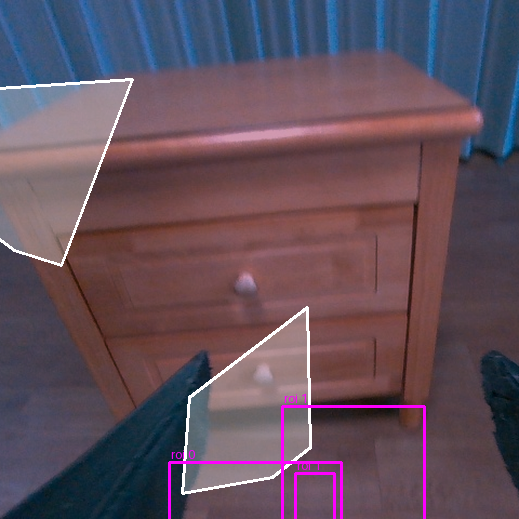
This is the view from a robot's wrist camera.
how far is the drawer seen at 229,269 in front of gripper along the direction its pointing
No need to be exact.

roughly 0.33 metres

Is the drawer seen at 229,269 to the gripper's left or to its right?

left

